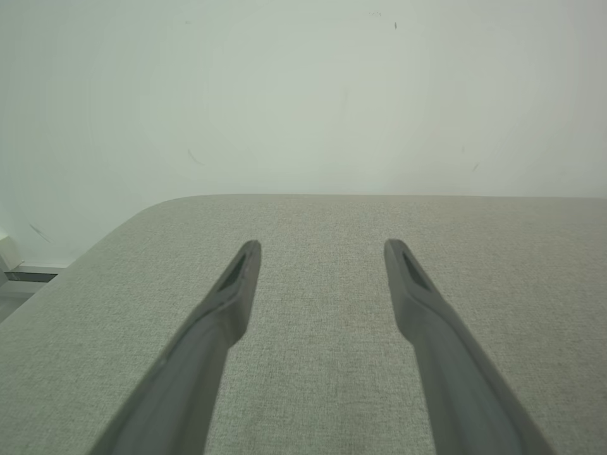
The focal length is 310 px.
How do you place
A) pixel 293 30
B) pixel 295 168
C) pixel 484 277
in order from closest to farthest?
pixel 484 277 → pixel 293 30 → pixel 295 168

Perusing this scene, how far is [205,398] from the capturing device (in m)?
0.068

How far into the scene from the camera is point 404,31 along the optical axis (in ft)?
1.757

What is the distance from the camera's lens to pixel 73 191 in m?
0.759

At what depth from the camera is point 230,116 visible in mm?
638

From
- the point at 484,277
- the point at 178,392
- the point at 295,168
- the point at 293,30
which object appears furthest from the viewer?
the point at 295,168

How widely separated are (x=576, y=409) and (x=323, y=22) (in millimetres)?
619

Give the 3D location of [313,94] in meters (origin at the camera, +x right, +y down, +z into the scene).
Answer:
(0.021, -0.256, 0.600)

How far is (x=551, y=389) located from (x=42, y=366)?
0.376 m

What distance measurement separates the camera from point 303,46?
56.6 cm

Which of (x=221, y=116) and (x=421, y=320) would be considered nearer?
(x=421, y=320)

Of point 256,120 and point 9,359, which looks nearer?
point 9,359

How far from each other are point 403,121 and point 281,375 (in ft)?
1.778

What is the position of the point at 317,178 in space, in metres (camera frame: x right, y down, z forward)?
(0.032, -0.107, 0.676)

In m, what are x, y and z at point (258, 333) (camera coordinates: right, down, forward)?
(-0.036, 0.086, 0.247)

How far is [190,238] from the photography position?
0.392 m

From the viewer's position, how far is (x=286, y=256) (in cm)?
33.2

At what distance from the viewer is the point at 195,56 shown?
59.6cm

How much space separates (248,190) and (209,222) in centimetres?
28.3

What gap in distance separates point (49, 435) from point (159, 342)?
3.35 inches

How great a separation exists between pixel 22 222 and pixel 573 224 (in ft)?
3.859

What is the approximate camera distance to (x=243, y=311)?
0.088m
